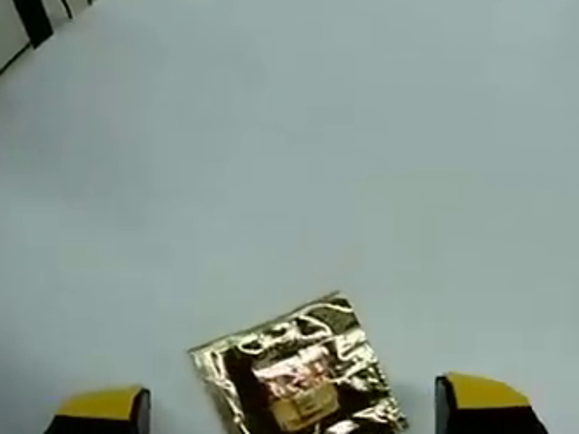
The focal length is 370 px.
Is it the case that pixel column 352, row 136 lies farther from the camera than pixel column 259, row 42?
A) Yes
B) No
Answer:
B
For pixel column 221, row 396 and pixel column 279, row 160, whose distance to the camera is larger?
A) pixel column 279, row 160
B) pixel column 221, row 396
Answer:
A
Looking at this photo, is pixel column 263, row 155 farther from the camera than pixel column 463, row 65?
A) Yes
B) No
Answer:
B
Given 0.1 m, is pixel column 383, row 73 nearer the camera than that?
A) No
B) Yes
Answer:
A
